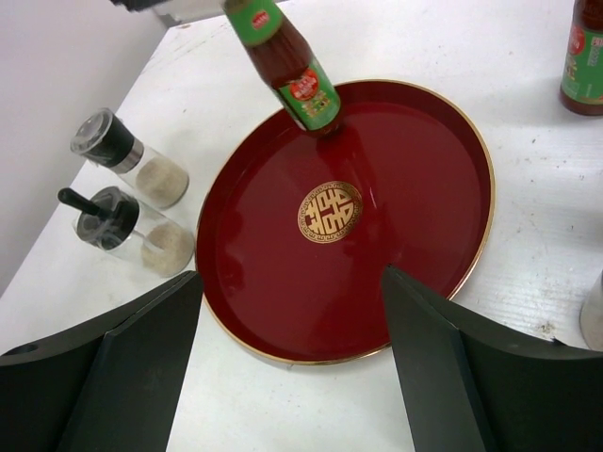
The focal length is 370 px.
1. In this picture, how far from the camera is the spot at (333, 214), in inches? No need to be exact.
15 in
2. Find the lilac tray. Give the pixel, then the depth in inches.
This photo doesn't show any lilac tray.
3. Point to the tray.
(284, 311)
